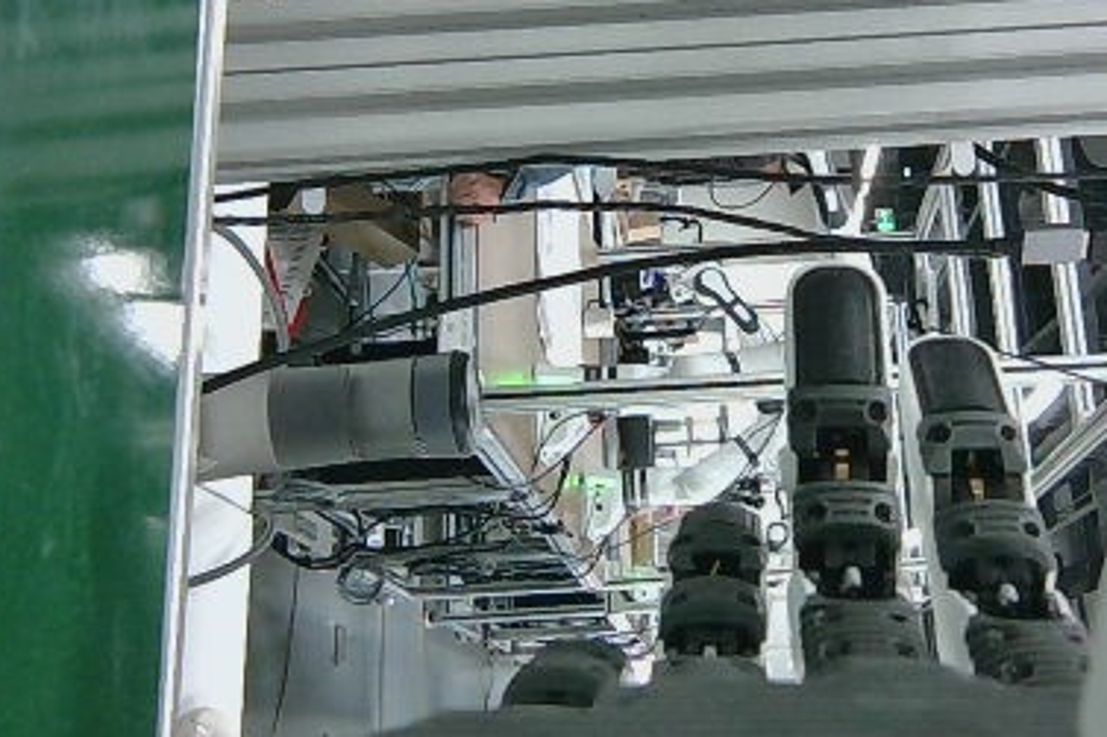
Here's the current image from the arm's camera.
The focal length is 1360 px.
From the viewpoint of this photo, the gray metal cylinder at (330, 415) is 0.901m away.
